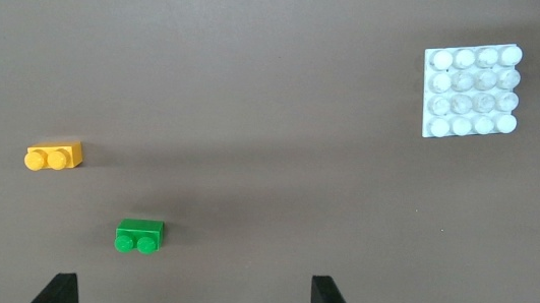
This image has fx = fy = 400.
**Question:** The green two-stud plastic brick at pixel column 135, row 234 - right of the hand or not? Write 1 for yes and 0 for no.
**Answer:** 0

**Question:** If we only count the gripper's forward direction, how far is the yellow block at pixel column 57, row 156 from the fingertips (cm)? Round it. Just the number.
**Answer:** 37

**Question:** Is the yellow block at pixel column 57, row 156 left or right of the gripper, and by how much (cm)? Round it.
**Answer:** left by 21

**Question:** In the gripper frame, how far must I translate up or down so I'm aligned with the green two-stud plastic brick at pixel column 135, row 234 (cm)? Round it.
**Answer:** down by 12

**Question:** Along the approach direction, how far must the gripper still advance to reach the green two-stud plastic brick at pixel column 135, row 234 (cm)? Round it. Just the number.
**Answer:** 39

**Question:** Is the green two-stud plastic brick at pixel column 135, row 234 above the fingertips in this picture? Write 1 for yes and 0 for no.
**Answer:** 1

